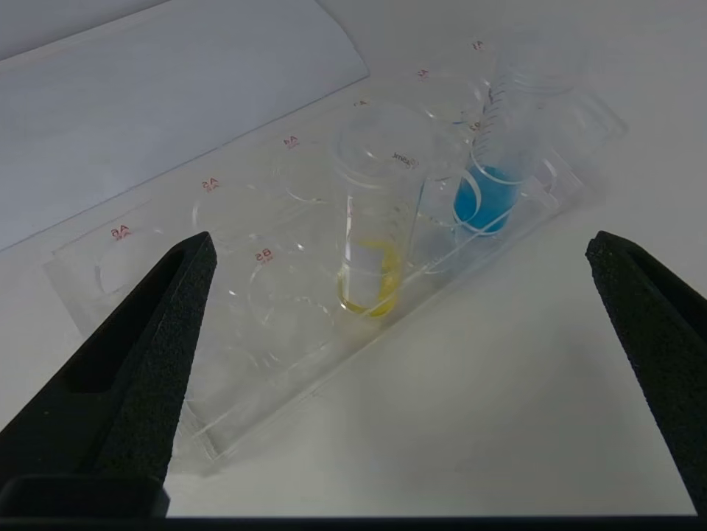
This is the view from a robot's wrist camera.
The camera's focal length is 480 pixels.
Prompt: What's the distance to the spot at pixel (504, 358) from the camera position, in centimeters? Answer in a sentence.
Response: The spot at pixel (504, 358) sits 24.3 centimeters from the camera.

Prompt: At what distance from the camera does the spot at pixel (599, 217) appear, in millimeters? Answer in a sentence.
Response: The spot at pixel (599, 217) lies at roughly 287 millimeters from the camera.

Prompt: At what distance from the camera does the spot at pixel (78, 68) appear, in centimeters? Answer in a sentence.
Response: Relative to the camera, the spot at pixel (78, 68) sits at a depth of 27.7 centimeters.

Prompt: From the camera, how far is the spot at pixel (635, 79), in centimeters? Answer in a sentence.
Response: The z-distance from the camera to the spot at pixel (635, 79) is 34.0 centimeters.

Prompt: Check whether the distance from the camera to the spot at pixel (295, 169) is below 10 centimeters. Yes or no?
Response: no

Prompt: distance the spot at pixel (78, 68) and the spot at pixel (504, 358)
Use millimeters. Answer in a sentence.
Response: The real-world distance between the spot at pixel (78, 68) and the spot at pixel (504, 358) is approximately 289 millimeters.

